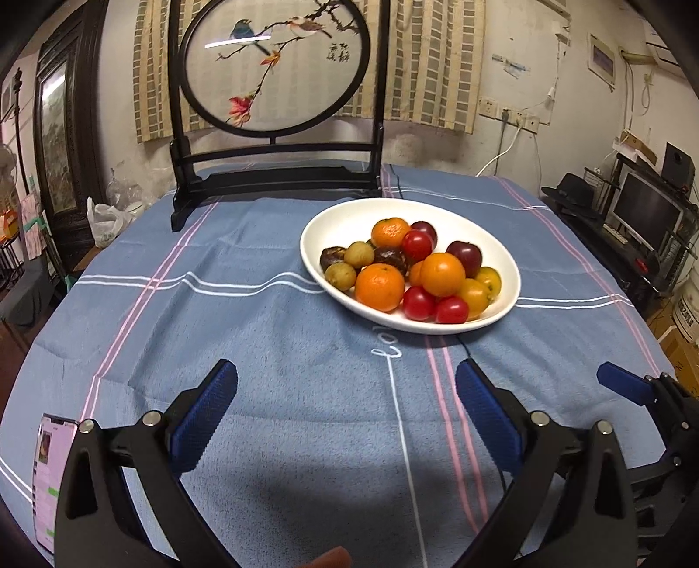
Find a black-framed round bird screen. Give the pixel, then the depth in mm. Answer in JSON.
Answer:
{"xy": [275, 131], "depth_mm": 364}

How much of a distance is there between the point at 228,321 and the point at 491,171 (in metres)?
1.241

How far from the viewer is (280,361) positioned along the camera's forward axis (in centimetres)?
20.8

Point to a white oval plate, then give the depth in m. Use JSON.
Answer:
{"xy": [350, 219], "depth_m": 0.360}

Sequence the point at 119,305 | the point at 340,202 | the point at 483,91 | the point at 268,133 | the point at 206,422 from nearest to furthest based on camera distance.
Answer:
the point at 206,422, the point at 119,305, the point at 268,133, the point at 340,202, the point at 483,91

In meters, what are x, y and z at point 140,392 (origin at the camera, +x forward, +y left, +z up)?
(0.160, 0.169, -0.086)

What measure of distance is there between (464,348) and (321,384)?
0.129 m

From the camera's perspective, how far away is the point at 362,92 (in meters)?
0.784

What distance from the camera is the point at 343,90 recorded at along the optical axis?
0.337m

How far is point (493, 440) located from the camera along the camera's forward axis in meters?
0.070

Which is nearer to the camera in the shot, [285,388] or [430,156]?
[285,388]

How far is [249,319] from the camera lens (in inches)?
9.36

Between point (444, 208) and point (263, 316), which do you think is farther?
point (444, 208)

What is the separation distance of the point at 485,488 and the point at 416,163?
1.168 m

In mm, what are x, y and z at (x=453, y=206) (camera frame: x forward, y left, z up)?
(471, -208, 155)

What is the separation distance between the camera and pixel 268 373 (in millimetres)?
199

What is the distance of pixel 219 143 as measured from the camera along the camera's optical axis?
0.957m

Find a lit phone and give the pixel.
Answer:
[48, 472]

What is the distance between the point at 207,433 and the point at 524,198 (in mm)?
730

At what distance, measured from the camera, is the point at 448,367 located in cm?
21.0
